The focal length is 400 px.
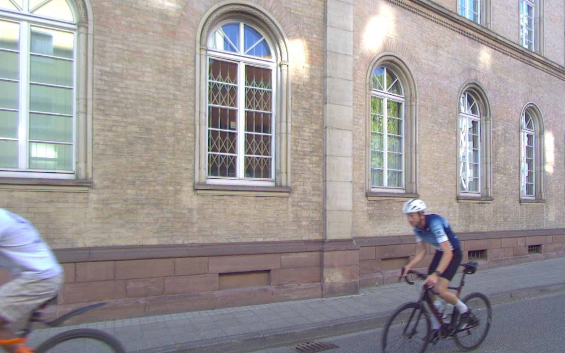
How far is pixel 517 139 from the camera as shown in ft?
35.7

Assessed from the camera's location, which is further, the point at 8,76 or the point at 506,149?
the point at 506,149

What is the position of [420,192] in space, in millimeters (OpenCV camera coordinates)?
(3089, 333, 8611)

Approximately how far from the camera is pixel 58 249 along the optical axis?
287 centimetres

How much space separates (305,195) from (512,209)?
7.25m

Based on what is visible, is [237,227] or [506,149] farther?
[506,149]

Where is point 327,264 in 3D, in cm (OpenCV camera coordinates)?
(77, 144, 666)

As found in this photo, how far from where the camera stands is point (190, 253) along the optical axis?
19.5 ft

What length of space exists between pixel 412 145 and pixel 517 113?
4.76 meters

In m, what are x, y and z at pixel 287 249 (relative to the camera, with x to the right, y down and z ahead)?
(0.09, 1.15, 6.52)

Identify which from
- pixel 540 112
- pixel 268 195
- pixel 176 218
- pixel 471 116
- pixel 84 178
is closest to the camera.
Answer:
pixel 84 178

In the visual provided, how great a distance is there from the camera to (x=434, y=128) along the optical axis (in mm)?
8950

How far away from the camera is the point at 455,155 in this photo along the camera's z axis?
9.39 m

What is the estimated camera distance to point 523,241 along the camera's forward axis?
35.2 ft

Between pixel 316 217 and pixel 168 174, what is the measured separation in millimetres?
2480

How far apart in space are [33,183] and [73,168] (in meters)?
0.48

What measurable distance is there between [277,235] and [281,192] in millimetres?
690

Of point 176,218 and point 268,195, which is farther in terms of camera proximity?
point 268,195

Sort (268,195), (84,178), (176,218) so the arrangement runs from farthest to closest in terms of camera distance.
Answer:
(268,195) > (176,218) > (84,178)

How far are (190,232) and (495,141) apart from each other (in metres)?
8.51

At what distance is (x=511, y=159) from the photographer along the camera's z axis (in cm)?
1074

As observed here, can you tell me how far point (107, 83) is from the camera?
229 inches

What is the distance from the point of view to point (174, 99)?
6.10 metres
